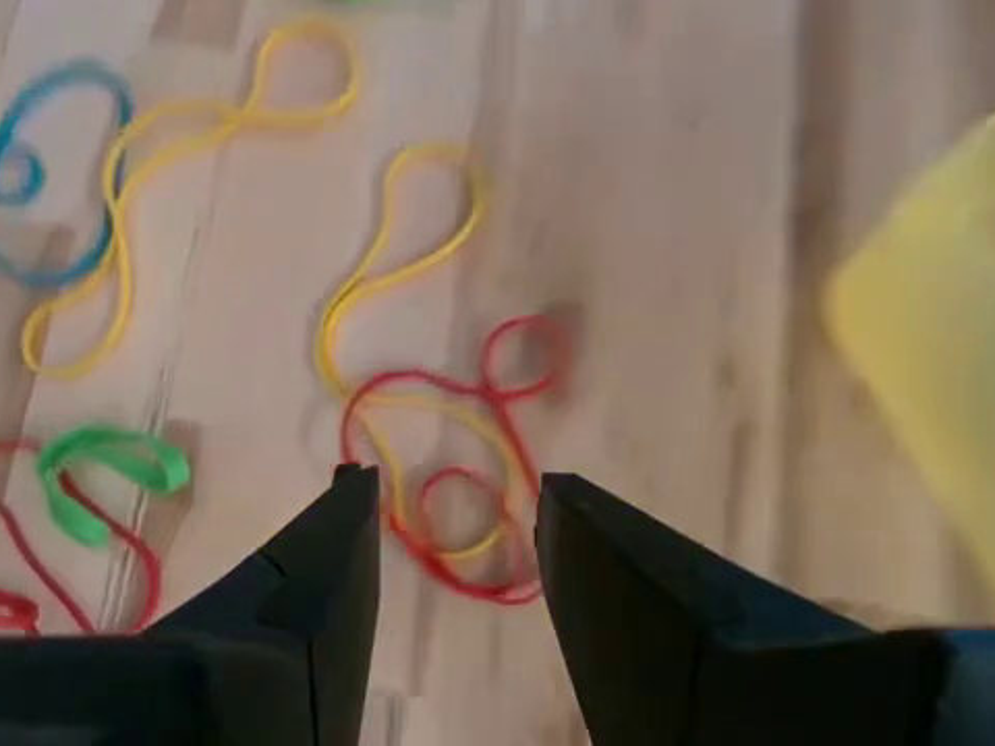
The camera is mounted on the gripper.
the yellow translucent bin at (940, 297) left/right from fingers ... right by 146 mm
the yellow translucent bin camera distance ... 195 mm
